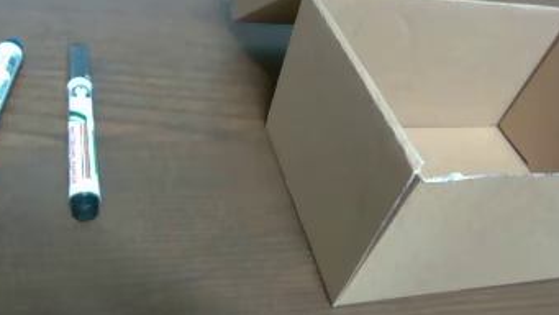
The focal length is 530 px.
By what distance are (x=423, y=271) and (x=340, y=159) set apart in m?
0.069

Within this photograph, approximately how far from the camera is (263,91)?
0.380 m

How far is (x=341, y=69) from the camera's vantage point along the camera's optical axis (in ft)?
0.822

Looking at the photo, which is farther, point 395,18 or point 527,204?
point 395,18

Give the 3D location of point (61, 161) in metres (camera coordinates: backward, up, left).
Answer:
(-0.288, -0.002, 0.121)

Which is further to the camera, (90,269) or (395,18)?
(395,18)

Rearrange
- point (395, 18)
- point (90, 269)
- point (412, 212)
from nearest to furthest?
point (412, 212)
point (90, 269)
point (395, 18)

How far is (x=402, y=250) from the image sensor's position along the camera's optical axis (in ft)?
0.789

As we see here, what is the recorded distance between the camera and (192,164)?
311 mm

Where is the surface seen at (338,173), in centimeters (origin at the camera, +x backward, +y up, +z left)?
(-25.8, -0.8, -2.8)

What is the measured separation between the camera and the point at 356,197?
0.795 feet

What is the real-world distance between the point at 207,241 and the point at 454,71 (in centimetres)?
19.4

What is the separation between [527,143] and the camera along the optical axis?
1.273ft

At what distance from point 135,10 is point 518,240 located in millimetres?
314

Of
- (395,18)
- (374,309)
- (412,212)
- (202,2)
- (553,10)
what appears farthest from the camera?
(202,2)

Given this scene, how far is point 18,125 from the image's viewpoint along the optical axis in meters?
0.299

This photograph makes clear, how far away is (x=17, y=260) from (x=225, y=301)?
3.94 inches

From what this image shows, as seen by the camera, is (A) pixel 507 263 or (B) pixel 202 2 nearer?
(A) pixel 507 263

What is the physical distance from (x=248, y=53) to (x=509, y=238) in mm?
233

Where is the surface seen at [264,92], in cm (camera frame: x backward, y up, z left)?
(-37.9, 4.6, 1.1)

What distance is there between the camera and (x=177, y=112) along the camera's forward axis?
13.44 inches

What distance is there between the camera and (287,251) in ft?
0.930

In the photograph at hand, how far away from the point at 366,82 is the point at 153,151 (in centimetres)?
13.9
